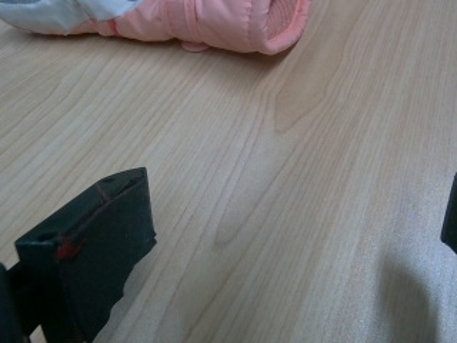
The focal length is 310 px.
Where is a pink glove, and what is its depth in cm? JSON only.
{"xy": [237, 25], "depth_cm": 14.7}
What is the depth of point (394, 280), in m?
0.103
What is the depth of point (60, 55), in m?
0.188
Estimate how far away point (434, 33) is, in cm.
18.0
